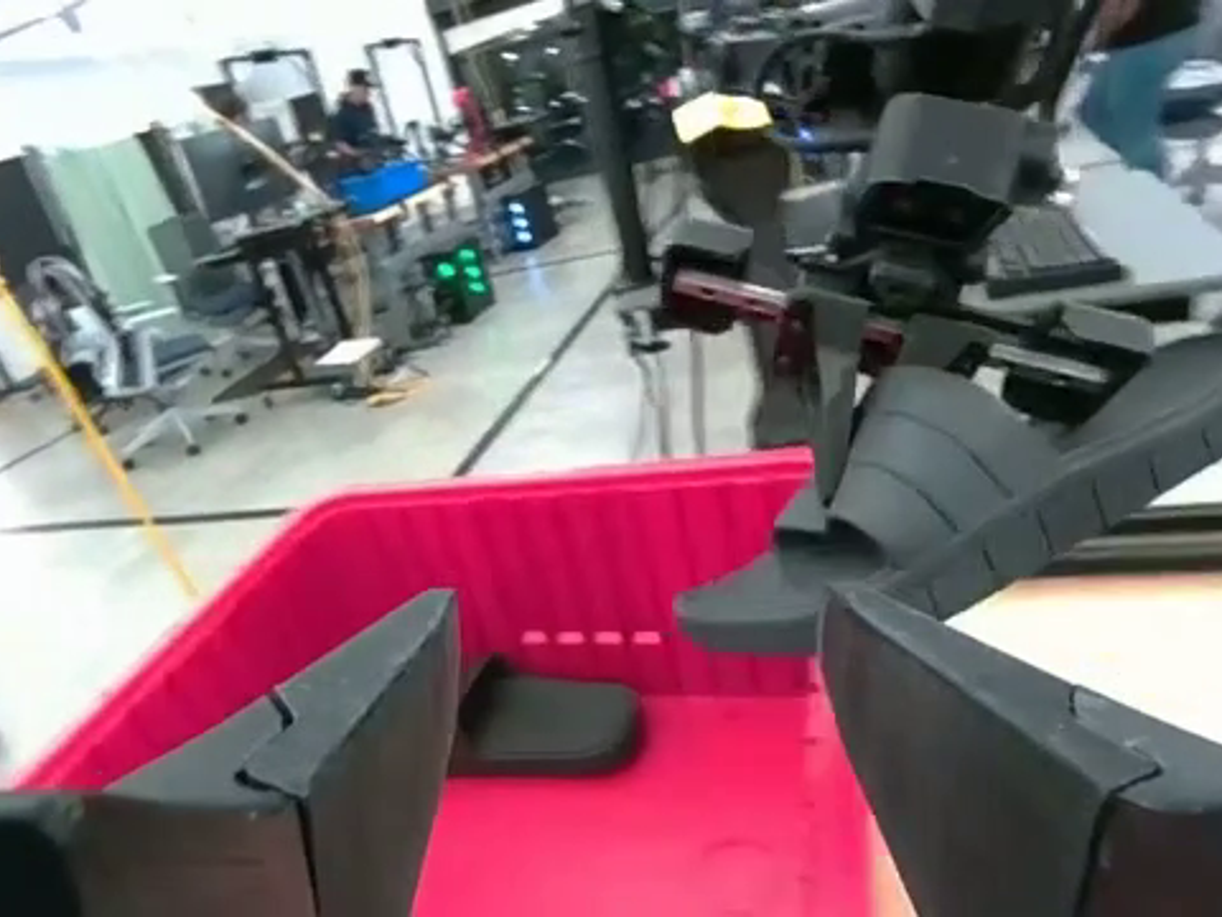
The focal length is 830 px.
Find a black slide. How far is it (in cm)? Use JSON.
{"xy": [976, 492], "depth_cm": 27.7}
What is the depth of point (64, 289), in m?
4.30
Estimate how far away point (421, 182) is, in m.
5.16
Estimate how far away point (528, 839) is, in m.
0.57
